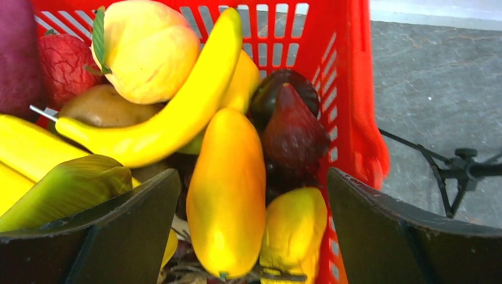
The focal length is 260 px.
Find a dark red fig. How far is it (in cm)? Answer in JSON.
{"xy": [295, 137], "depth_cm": 17.7}
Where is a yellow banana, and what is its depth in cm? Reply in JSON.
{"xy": [34, 151], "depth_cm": 17.9}
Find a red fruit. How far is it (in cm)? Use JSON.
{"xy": [65, 51], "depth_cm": 22.9}
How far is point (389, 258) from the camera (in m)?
0.080
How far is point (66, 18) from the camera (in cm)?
22.7
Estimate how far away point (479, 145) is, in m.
0.368
